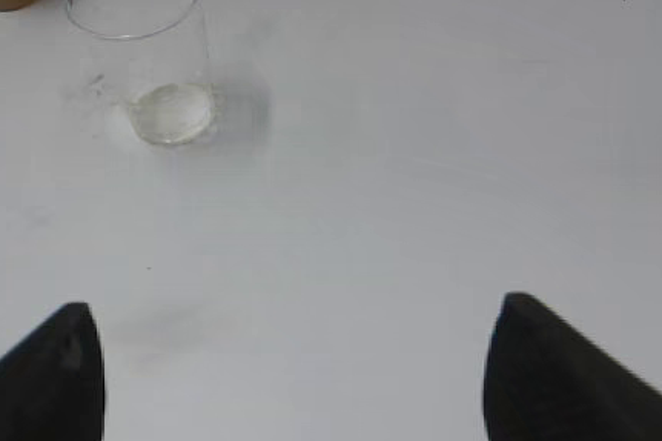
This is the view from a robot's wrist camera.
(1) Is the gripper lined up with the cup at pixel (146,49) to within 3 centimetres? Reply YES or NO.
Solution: NO.
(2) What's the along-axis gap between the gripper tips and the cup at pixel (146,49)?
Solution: 28.5 centimetres more.
